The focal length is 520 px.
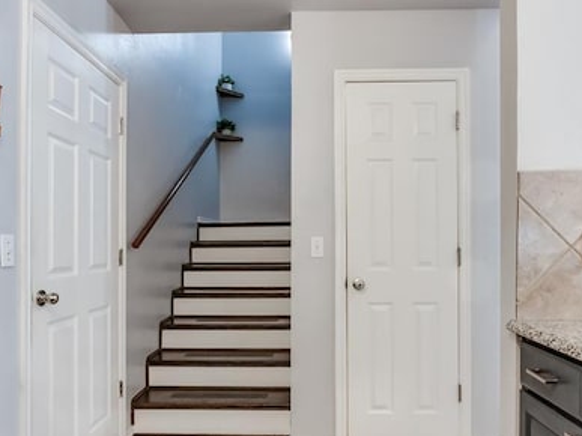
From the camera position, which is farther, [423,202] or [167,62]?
[167,62]

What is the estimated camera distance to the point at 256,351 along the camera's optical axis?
344 centimetres

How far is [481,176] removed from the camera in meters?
2.78

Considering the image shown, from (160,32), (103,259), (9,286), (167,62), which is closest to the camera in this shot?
(9,286)

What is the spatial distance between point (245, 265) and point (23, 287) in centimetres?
227

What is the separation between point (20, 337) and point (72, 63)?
3.99 feet

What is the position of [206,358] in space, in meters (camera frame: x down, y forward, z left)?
(0.90, 3.28, 0.54)

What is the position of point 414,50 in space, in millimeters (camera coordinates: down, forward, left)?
(-910, 2836, -673)

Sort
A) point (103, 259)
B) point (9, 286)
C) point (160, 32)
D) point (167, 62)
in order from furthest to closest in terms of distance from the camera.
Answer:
point (167, 62), point (160, 32), point (103, 259), point (9, 286)

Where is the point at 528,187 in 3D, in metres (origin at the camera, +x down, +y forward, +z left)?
(-0.09, 1.56, -0.72)

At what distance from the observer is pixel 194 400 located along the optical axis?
3.02m

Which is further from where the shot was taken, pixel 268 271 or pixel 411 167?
pixel 268 271

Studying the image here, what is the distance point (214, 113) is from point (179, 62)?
1221mm

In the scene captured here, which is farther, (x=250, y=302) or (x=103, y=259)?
(x=250, y=302)

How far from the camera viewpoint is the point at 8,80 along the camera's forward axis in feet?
6.13

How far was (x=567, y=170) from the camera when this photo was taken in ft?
5.08

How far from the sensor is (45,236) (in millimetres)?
2091

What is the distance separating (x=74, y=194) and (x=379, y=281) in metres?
1.59

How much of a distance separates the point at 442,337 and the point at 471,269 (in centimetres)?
40

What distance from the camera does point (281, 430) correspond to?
293cm

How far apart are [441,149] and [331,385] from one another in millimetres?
1411

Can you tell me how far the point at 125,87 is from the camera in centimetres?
294

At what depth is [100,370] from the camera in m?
2.58
